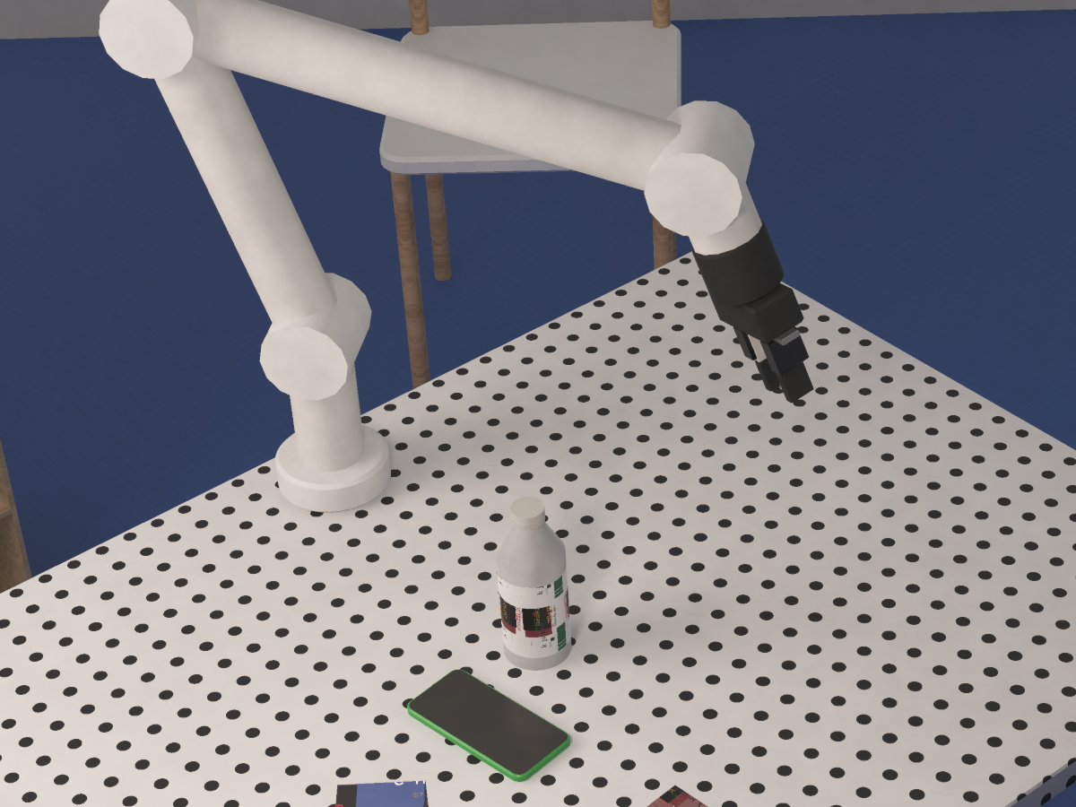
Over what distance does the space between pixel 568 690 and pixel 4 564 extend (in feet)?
4.868

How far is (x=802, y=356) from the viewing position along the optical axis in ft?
7.304

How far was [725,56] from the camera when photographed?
15.447 feet

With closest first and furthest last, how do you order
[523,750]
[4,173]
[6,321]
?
[523,750], [6,321], [4,173]

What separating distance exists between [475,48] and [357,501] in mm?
1554

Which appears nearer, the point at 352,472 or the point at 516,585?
the point at 516,585

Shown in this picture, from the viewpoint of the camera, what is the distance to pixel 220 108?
218.0 cm

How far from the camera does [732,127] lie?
2.155m

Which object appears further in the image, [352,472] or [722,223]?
[352,472]

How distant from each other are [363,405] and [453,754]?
176.3 centimetres

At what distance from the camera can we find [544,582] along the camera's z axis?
2.137 meters

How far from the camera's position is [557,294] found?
4066mm

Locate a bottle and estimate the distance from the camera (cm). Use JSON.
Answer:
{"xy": [533, 589], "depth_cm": 213.9}

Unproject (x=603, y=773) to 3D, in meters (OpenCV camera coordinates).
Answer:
(0.055, 0.315, 2.084)

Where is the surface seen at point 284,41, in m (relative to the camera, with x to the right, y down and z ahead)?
(-0.220, -0.315, 2.129)

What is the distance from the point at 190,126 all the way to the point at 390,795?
0.705m

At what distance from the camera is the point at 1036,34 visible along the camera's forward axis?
471.2 centimetres

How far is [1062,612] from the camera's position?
2.218 metres
